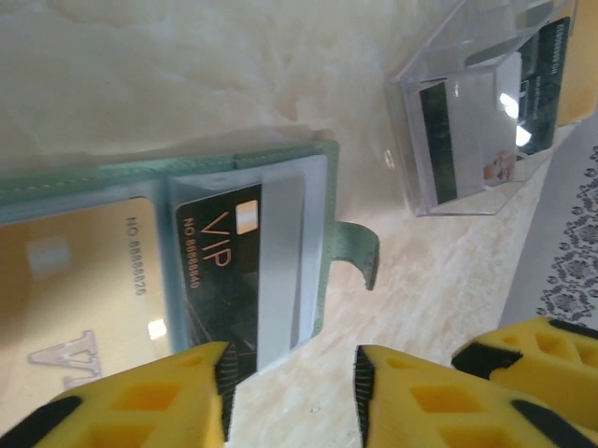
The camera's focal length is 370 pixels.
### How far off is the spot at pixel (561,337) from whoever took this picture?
Around 5.1 inches

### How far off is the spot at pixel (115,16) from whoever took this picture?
Around 3.7 inches

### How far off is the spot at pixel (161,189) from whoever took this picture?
Around 4.2 inches

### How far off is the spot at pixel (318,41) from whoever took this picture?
Around 5.7 inches

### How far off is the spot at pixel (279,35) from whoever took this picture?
Around 5.2 inches

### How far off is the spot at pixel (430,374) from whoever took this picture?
Around 2.9 inches

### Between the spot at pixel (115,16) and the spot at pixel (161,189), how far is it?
Around 1.8 inches

